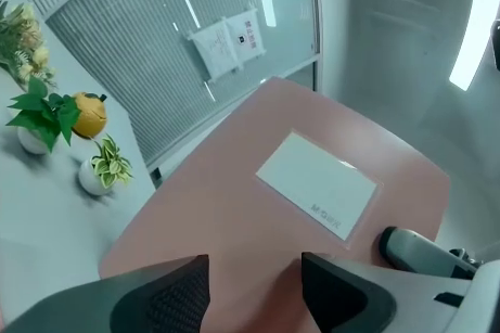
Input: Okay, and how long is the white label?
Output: About 0.064 m
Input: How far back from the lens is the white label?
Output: About 0.092 m
